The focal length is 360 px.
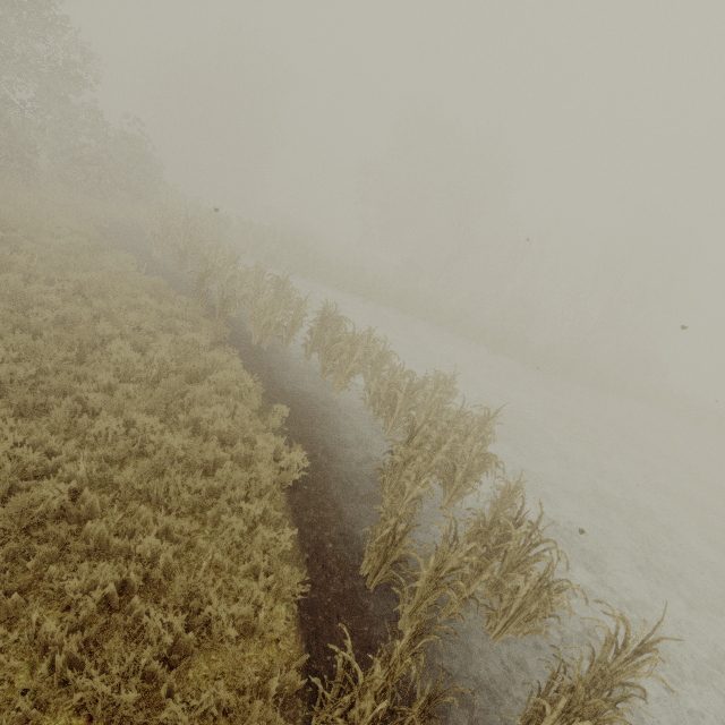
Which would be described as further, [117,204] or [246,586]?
[117,204]

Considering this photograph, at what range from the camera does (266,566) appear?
16.0 ft

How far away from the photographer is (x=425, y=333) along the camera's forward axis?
23062 mm

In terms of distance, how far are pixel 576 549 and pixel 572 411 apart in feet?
43.3

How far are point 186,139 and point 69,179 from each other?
2979 cm

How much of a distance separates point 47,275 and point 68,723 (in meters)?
10.4

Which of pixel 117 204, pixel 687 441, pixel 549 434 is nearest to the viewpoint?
pixel 549 434

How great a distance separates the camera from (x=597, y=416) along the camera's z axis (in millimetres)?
21031

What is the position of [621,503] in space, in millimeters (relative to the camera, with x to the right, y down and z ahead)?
(8585, 4678, 12023)

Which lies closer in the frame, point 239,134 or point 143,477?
point 143,477

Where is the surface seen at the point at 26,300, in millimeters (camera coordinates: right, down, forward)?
(-7293, -1341, 7871)

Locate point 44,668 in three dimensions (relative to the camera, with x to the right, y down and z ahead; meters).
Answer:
(-2.86, 2.75, 3.26)

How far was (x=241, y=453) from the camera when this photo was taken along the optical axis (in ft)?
21.8

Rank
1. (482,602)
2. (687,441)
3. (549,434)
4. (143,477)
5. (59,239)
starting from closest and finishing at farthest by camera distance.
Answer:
(143,477), (482,602), (59,239), (549,434), (687,441)

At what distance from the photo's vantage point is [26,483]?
462 cm

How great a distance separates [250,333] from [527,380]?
17.4 meters

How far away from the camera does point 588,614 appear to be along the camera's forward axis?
687 centimetres

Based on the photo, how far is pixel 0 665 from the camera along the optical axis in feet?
10.9

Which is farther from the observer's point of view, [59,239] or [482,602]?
[59,239]
